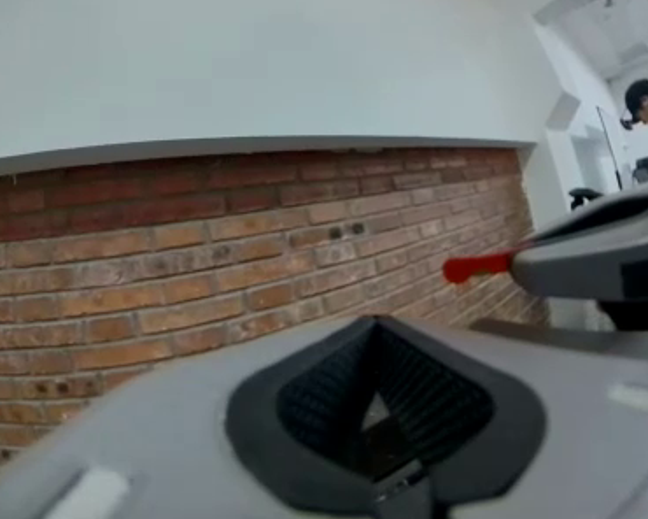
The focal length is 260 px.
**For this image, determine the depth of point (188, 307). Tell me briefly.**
Point (188, 307) has a depth from the camera of 56.2 centimetres.

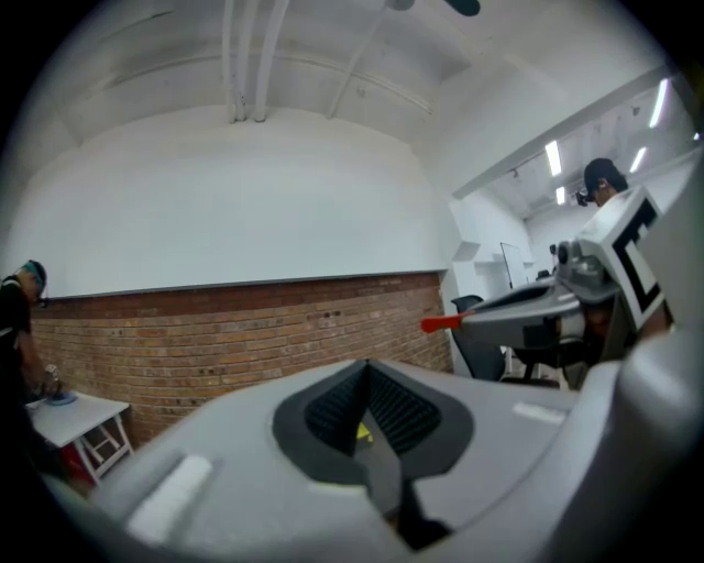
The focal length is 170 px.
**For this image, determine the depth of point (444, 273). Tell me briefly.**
Point (444, 273) has a depth from the camera of 142.1 centimetres.

